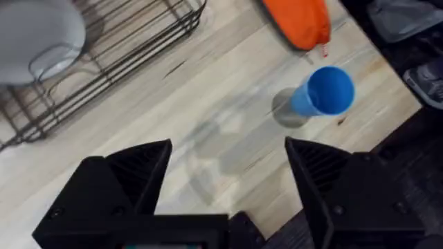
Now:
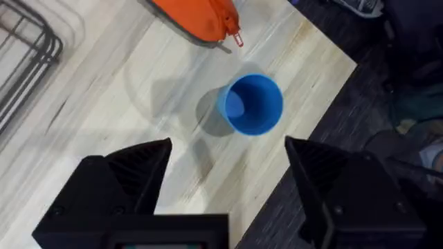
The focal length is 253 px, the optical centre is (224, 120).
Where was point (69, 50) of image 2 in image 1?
[199, 30]
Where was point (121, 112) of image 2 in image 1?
[218, 82]
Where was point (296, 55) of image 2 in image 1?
[367, 82]
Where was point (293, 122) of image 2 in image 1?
[352, 137]
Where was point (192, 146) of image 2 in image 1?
[262, 127]
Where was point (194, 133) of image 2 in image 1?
[265, 117]
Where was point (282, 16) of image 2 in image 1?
[362, 49]
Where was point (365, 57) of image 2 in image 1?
[426, 147]
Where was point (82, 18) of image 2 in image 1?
[215, 12]
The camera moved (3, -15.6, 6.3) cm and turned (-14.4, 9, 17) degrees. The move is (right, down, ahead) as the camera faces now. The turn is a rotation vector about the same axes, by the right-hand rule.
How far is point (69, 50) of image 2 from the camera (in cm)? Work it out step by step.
In image 1: (199, 30)
Lens distortion: small
With the camera's turn undone = (199, 30) rotated by (14.4, -9, -17) degrees = (111, -35)
Shift in y = -35 - 50 = -85 px
Pixels from centre = -35 - 120 = -155 px
Depth = (focal length * move down - pixels from centre * move ahead) / shift = (253 * (-15.6) - (-155) * 6.3) / (-85) = (-3946.8 - (-976.5)) / (-85) = -2970.3 / (-85) = 34.9 cm
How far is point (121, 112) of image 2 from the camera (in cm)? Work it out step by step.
In image 1: (218, 82)
Lens distortion: small
With the camera's turn undone = (218, 82) rotated by (14.4, -9, -17) degrees = (154, 22)
Shift in y = 22 - 112 = -90 px
Pixels from centre = 22 - 120 = -98 px
Depth = (focal length * move down - pixels from centre * move ahead) / shift = (253 * (-15.6) - (-98) * 6.3) / (-90) = (-3946.8 - (-617.4)) / (-90) = -3329.4 / (-90) = 37.0 cm
